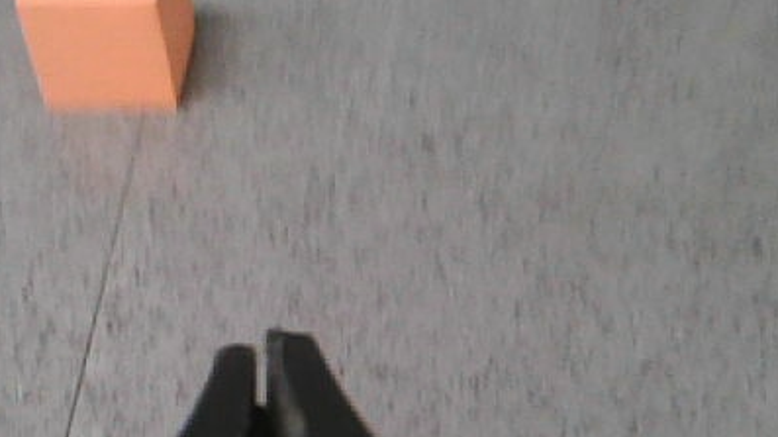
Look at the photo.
How far is the orange cube from the end effector fingertips? No need to be exact. Use a full sentence.
The orange cube lies roughly 30cm from the fingertips.
